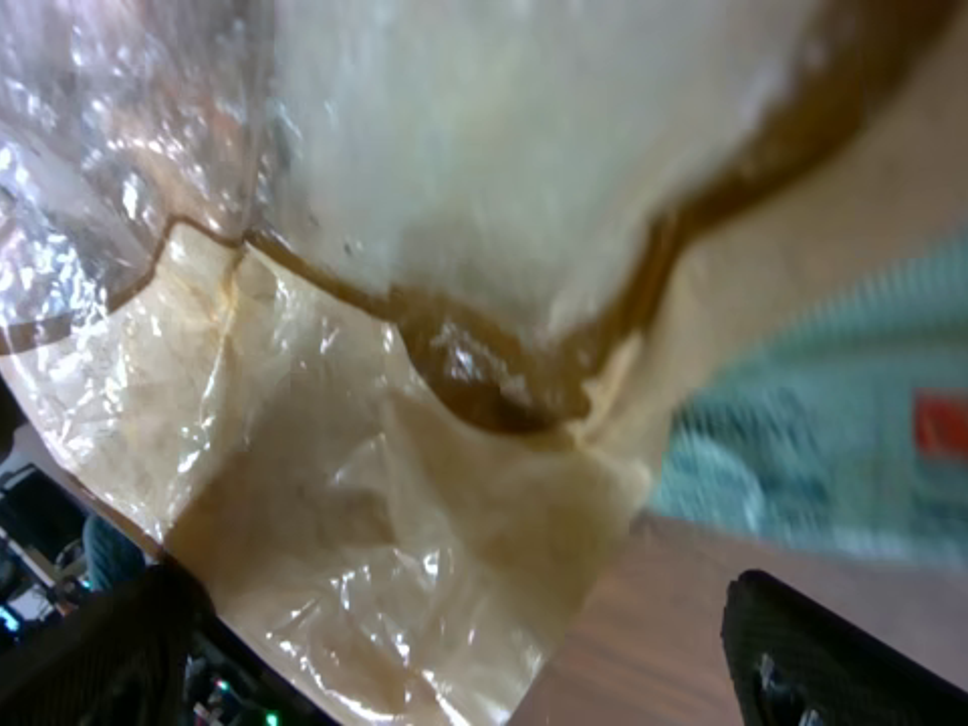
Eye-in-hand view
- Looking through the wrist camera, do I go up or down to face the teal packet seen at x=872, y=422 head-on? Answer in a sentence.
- Seen from the hand camera, aiming at the teal packet seen at x=872, y=422 calls for a shift up.
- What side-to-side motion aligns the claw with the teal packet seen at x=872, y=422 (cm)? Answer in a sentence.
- The side-to-side move that centers the gripper on the teal packet seen at x=872, y=422 is 5.4 centimeters right.
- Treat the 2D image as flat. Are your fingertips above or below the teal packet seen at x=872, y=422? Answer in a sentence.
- The fingertips appear below the teal packet seen at x=872, y=422 in the 2D image.
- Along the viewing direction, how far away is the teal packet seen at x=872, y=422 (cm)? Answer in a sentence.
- The distance from the camera to the teal packet seen at x=872, y=422 is 8.5 centimeters.
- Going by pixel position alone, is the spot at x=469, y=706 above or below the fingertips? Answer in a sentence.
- The spot at x=469, y=706 appears below the fingertips in the picture.
